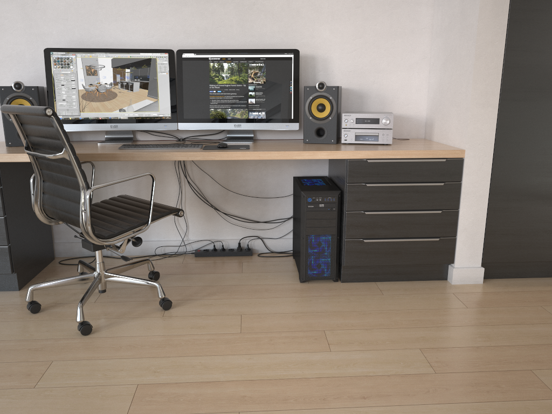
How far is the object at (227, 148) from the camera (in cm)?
261.9
